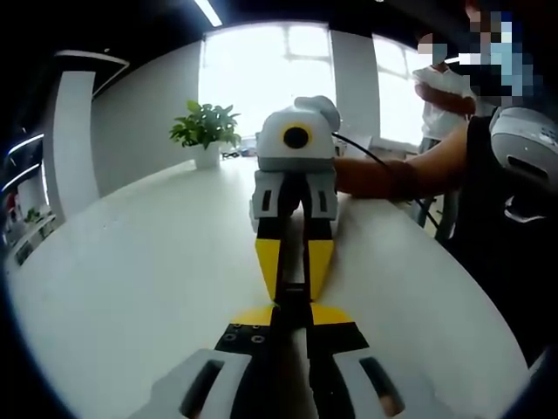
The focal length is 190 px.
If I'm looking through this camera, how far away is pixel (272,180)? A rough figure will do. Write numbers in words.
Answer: Nineteen centimetres
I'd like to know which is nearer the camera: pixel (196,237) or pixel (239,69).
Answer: Pixel (196,237)
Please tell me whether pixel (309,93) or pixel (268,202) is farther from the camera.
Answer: Pixel (309,93)
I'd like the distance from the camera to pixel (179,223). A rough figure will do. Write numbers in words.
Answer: Twenty-seven centimetres
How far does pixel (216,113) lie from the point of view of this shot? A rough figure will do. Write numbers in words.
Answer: Seventy-four centimetres
